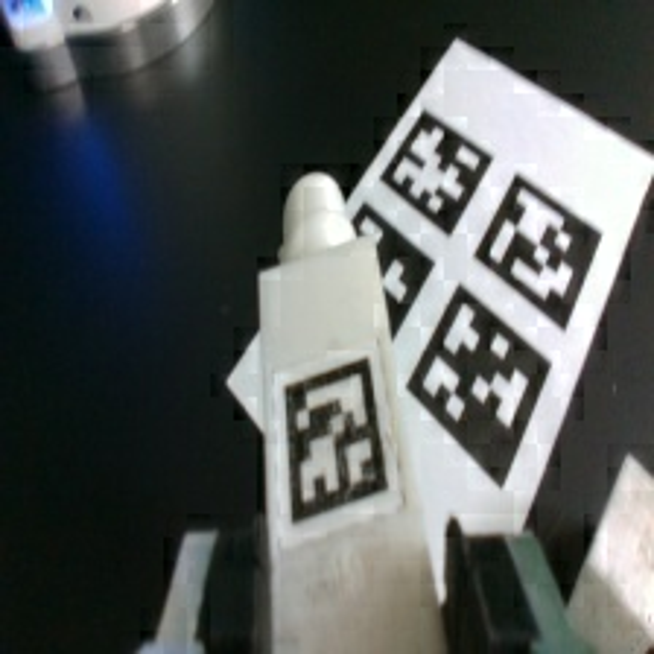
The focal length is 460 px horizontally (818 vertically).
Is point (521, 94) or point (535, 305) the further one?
point (521, 94)

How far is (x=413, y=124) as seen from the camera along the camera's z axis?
287 millimetres

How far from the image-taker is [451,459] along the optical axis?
198 millimetres

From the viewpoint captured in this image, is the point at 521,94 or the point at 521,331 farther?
the point at 521,94

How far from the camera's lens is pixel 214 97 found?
0.32 m

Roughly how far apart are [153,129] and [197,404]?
0.14 meters

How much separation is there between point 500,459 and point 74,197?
0.853ft

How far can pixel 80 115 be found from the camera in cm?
32.0

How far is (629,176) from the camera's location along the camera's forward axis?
0.25m

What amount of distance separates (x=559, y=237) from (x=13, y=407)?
28.1 centimetres

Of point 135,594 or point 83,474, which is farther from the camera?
point 83,474

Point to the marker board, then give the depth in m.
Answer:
(497,249), 0.242 m

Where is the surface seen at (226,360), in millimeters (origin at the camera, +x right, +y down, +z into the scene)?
(-52, 11, 229)

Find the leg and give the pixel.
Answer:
[328,381]

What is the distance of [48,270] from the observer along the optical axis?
264 millimetres

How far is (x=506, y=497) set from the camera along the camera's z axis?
0.623 ft

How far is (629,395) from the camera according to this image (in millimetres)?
203

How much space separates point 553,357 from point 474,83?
5.01 inches

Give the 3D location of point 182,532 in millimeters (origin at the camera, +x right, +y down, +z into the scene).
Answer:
(-63, 50, 196)
